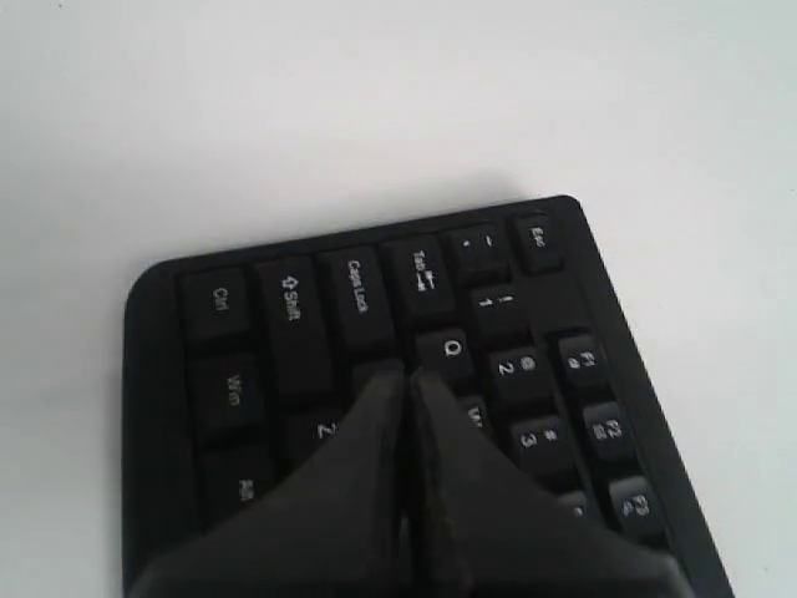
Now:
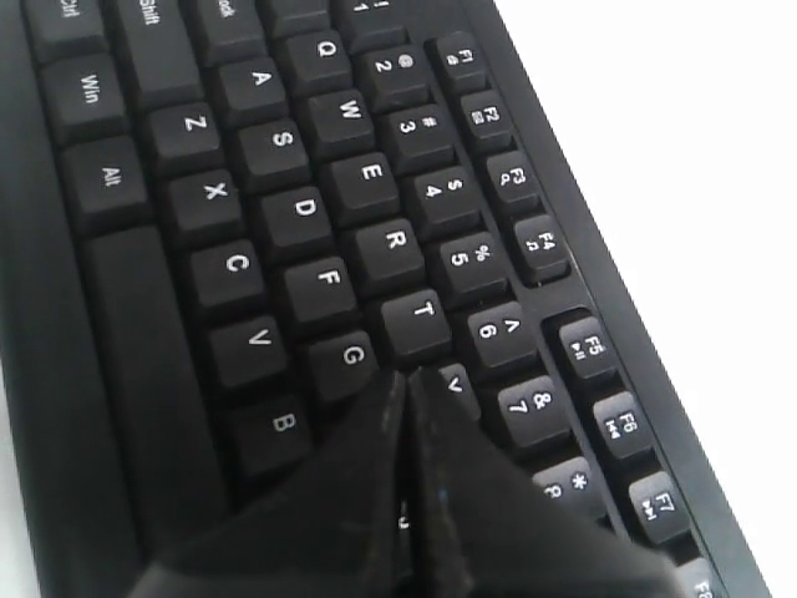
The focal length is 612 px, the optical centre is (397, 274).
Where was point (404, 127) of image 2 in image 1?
[523, 437]
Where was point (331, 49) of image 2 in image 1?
[457, 346]
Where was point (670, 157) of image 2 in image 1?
[786, 443]
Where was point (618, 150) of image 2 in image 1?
[732, 432]
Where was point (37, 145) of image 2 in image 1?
[182, 442]
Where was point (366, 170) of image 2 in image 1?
hidden
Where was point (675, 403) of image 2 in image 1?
out of view
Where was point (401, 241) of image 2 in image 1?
hidden
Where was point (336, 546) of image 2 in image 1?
on the gripper
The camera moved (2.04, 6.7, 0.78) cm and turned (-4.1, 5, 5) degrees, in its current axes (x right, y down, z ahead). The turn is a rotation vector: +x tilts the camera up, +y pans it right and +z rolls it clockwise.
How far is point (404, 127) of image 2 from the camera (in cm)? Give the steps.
In image 1: (523, 437)
Lens distortion: small
With the camera's turn undone = (523, 437) rotated by (4.1, -5, -5) degrees = (478, 380)
Shift in y = 380 - 127 = 253 px
Pixels from centre = 380 - 274 = 106 px
Depth = (focal length × move down - pixels from centre × move ahead) / shift = (612 × 6.7 - 106 × 0.78) / 253 = (4100.4 - 82.68) / 253 = 4017.72 / 253 = 15.9 cm
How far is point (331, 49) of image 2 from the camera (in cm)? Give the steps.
In image 1: (457, 346)
Lens distortion: small
With the camera's turn undone = (457, 346) rotated by (4.1, -5, -5) degrees = (407, 299)
Shift in y = 299 - 49 = 250 px
Pixels from centre = 299 - 274 = 25 px
Depth = (focal length × move down - pixels from centre × move ahead) / shift = (612 × 6.7 - 25 × 0.78) / 250 = (4100.4 - 19.5) / 250 = 4080.9 / 250 = 16.3 cm
